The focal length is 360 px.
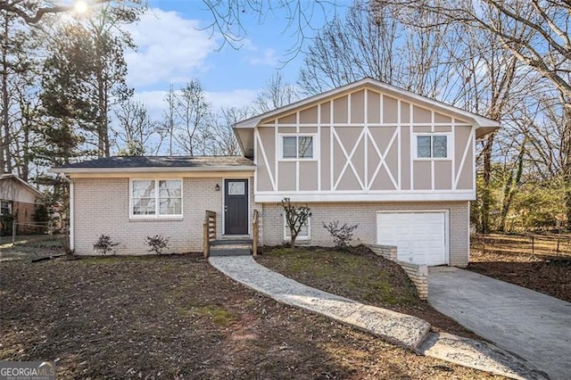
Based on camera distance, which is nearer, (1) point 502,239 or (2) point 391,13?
(2) point 391,13

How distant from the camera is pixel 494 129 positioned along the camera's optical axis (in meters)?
12.1

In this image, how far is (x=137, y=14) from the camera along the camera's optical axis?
49.1 ft

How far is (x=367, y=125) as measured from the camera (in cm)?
1164

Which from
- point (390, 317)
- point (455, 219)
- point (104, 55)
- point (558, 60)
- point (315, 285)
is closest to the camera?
point (390, 317)

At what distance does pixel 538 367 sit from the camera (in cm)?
457

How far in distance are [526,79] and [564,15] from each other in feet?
21.7

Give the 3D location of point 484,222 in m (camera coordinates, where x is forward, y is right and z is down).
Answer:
(17.38, 9.59, 1.57)

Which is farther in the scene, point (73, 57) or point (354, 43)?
point (354, 43)

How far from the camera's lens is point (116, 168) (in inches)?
443

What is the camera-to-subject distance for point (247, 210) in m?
11.9

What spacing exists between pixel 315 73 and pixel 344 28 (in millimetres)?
3172

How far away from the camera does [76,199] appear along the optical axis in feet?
37.7

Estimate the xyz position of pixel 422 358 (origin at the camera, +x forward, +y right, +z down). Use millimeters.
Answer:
(4254, 1620, 1990)

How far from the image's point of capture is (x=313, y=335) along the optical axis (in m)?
4.71

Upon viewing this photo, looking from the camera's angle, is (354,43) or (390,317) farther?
(354,43)

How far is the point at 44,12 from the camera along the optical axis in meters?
8.08

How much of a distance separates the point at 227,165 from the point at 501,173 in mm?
13879

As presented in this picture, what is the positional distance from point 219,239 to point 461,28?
12.8 meters

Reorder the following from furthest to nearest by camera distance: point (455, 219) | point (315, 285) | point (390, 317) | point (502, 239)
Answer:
point (502, 239)
point (455, 219)
point (315, 285)
point (390, 317)

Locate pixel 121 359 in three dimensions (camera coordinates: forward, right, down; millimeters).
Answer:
(4211, -1917, 1980)

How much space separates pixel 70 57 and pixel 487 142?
21.3 metres

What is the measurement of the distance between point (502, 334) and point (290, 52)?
5515 millimetres
